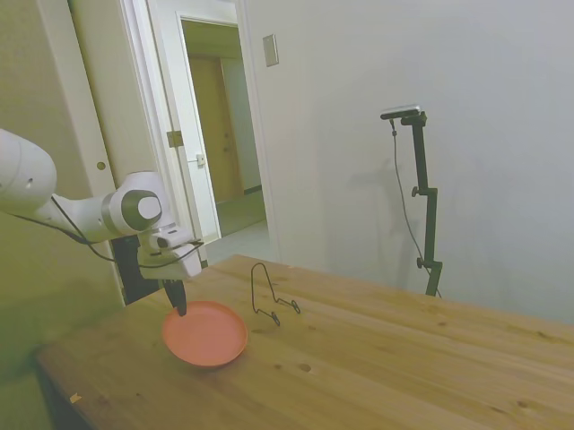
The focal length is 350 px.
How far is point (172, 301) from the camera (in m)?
0.843
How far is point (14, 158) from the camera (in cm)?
46.6
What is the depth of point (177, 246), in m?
0.773
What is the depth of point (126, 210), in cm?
68.1
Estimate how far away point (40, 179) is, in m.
0.504
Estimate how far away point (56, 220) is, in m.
0.654
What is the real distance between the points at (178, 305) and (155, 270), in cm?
10.1
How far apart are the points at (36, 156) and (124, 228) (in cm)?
22.5
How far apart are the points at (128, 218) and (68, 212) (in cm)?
12.0
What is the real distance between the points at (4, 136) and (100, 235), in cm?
28.5
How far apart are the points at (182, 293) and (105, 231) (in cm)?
23.7
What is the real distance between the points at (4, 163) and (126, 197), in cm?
24.3
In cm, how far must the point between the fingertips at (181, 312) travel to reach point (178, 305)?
2.9
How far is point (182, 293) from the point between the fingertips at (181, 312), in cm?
5.1
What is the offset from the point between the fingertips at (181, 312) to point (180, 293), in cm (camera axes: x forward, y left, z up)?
-1.7, -0.3, 5.0
